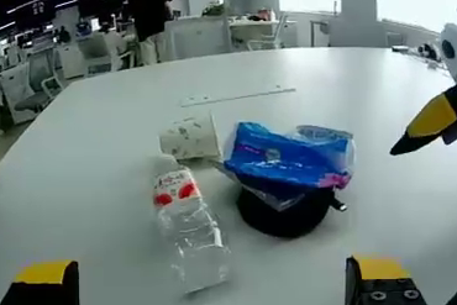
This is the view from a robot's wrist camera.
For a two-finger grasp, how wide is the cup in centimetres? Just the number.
5.8
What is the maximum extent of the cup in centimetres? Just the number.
8.4
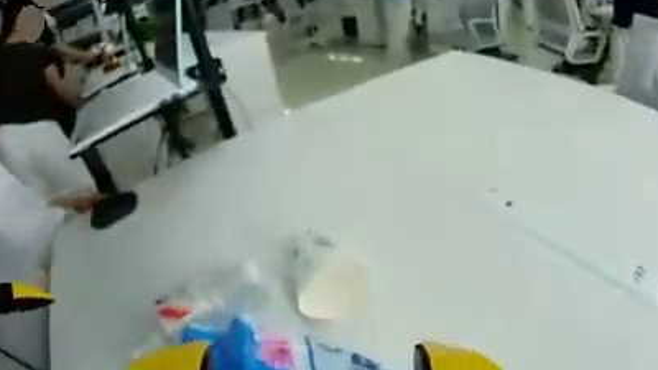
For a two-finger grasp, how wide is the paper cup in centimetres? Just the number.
6.7
